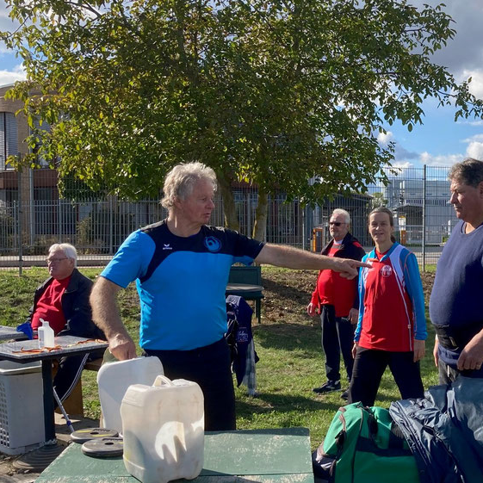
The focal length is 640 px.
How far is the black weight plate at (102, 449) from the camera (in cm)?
271.1
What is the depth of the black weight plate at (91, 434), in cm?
295.7
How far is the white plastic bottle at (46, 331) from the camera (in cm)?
529.3
